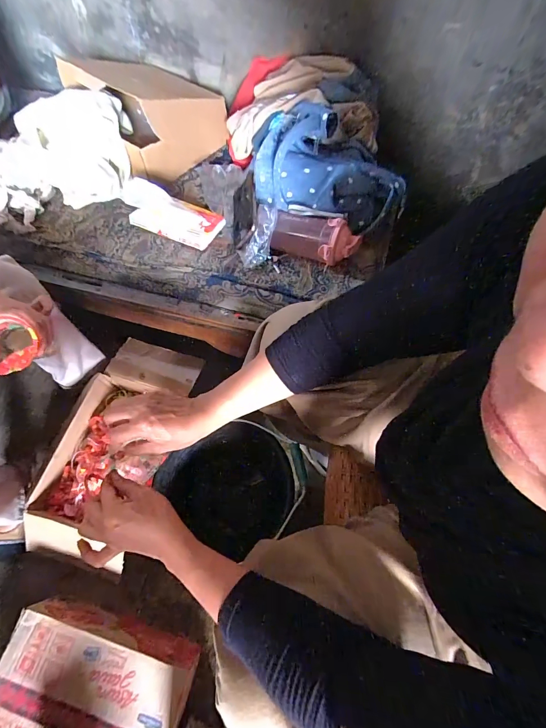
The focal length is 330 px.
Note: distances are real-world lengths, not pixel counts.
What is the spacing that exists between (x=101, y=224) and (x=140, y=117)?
0.254m

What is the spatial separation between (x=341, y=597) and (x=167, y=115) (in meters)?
0.843

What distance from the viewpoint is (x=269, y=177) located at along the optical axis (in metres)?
0.670

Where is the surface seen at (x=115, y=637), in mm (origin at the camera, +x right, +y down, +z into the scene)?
(-301, 518, 603)

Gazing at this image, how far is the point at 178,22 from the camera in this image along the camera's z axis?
710 mm

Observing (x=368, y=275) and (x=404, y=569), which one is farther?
(x=368, y=275)

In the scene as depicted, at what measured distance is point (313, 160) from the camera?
66.8 centimetres

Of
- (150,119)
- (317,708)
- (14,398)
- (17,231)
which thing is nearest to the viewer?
(317,708)

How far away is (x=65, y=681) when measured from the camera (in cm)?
55.2

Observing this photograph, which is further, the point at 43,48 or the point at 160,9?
the point at 43,48

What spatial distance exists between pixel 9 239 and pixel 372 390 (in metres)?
0.813

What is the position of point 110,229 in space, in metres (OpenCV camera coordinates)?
(-0.361, -0.296, 0.712)

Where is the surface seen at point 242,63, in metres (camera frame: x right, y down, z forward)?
(-0.074, -0.700, 0.773)

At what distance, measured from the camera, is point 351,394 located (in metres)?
0.458

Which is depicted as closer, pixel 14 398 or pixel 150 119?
pixel 150 119

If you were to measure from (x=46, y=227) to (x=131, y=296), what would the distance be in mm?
239

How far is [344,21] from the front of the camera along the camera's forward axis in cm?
68.4

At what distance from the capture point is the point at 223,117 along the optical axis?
74.0 centimetres

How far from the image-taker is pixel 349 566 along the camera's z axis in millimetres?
401

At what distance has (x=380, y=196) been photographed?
2.167ft

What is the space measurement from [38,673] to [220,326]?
0.706 metres

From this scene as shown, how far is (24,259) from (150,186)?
0.344 metres

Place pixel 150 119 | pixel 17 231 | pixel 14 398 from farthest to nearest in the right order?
pixel 14 398 → pixel 17 231 → pixel 150 119
